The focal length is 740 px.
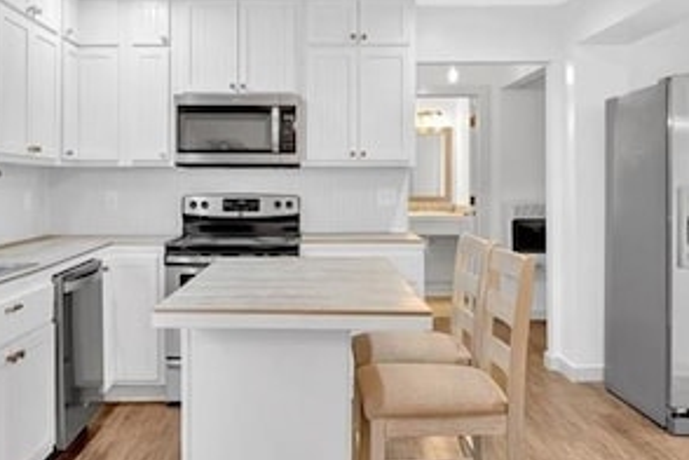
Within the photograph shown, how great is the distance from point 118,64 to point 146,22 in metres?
0.32

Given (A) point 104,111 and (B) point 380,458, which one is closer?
(B) point 380,458

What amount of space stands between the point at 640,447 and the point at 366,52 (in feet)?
8.65

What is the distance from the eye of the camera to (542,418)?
159 inches

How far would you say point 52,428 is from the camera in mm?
3238

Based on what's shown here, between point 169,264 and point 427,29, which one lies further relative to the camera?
point 427,29

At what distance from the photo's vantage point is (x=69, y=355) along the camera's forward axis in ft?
11.1

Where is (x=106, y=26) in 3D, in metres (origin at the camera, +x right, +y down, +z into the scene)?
(-1.51, -1.28, 4.50)

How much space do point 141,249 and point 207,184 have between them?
2.65ft

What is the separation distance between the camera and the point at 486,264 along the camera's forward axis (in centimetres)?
256

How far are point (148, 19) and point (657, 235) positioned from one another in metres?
3.19

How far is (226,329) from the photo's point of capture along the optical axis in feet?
6.96

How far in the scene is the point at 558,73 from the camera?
4892 millimetres

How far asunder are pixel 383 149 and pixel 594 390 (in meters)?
1.95

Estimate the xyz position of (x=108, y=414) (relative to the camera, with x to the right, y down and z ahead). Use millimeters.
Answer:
(-1306, 1008, 4050)

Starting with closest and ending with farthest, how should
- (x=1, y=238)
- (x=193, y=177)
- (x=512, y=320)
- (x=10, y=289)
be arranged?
1. (x=512, y=320)
2. (x=10, y=289)
3. (x=1, y=238)
4. (x=193, y=177)

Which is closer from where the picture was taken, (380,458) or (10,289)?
(380,458)

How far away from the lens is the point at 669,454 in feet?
11.7

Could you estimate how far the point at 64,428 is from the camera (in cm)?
334

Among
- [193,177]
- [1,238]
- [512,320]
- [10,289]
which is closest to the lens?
[512,320]

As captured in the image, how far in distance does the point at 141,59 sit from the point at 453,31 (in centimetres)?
206

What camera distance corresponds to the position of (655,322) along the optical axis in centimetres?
394

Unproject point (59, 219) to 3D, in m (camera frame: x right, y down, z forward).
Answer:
(-1.90, -0.07, 4.80)
